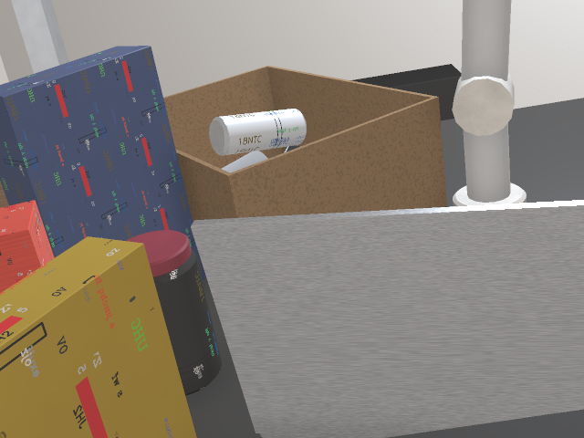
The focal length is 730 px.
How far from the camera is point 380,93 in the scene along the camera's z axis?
97.4 cm

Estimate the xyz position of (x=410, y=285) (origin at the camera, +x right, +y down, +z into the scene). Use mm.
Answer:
(82, 46, 507)

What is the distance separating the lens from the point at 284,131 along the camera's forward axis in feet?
3.345

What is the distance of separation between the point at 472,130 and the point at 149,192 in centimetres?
38.7

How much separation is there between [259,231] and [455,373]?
0.185 m

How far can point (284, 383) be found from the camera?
588 mm

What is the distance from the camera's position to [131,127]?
0.797m

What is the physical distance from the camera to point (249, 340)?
0.568 meters

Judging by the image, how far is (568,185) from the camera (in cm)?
100.0

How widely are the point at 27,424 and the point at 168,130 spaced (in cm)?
44.4

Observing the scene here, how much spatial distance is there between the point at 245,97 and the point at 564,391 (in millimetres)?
787

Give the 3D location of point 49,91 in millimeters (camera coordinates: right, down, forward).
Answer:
(-237, -125, 711)

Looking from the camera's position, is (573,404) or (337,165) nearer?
(573,404)

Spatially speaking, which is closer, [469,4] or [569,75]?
[469,4]

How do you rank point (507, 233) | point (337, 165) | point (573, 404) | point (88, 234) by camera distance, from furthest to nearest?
point (337, 165), point (88, 234), point (573, 404), point (507, 233)

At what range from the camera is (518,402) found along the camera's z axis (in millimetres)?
549

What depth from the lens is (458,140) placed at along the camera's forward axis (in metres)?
1.227
